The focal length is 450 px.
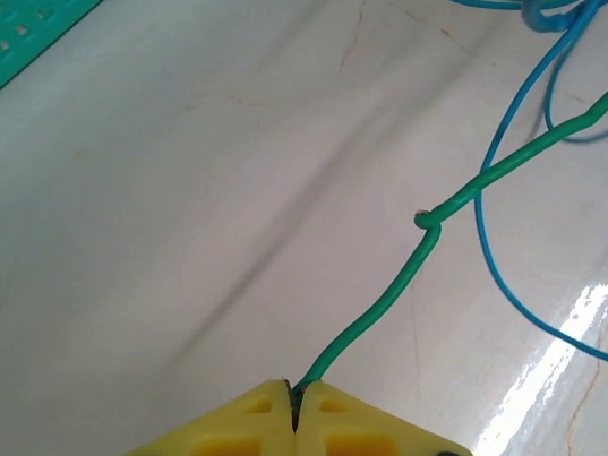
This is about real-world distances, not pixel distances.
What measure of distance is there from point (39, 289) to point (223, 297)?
2.63 inches

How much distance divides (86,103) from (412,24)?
13.3 centimetres

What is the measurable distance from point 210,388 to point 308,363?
0.034m

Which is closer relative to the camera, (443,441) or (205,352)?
(443,441)

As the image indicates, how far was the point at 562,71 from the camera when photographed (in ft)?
0.582

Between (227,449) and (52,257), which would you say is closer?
(227,449)

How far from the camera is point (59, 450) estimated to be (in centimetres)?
14.2

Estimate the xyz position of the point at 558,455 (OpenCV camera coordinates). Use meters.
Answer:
(0.083, 0.074, 0.144)

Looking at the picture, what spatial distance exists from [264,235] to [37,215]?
8.5 centimetres

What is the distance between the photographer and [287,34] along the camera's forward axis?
0.181 metres

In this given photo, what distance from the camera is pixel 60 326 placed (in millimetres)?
152

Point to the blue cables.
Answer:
[506, 118]

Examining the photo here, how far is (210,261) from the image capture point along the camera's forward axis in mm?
158

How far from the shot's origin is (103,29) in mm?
181

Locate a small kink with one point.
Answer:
(426, 218)

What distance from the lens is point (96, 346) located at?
150 millimetres

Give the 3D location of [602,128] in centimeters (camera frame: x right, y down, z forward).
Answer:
(11.3, -3.8, 17.2)

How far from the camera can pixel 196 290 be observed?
6.12 inches

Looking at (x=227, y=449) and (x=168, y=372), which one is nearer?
(x=227, y=449)
